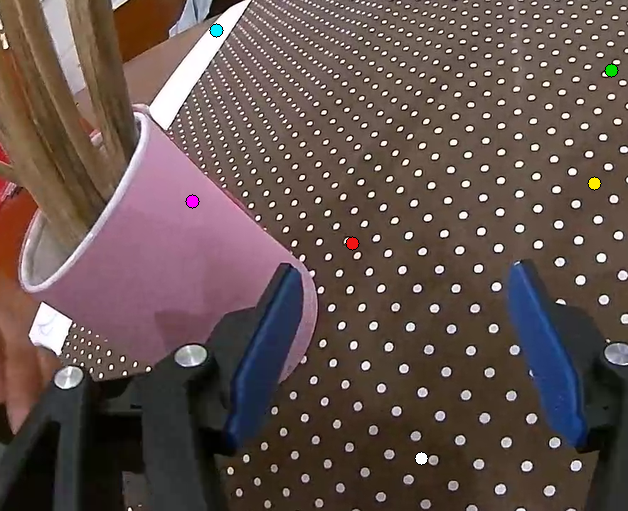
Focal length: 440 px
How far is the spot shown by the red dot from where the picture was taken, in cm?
Approximately 23.1 cm.
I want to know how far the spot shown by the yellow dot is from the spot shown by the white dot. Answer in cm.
It's about 14.4 cm.
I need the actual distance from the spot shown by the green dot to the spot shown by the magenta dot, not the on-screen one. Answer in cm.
~22.4 cm
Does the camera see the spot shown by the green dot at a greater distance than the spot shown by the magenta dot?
Yep.
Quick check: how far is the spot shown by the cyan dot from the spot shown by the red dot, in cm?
Best guess: 41.6 cm.
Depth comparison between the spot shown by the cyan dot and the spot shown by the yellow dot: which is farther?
I'd go with the spot shown by the cyan dot.
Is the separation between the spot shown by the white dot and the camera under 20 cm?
Yep.
